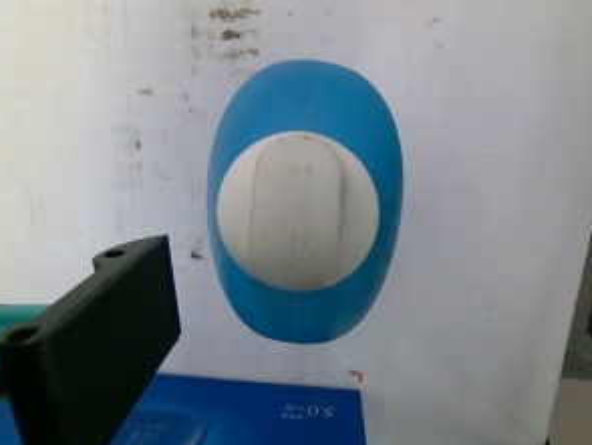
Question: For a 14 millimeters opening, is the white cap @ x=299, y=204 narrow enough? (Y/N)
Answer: N

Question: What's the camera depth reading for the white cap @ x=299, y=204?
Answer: about 78 millimeters

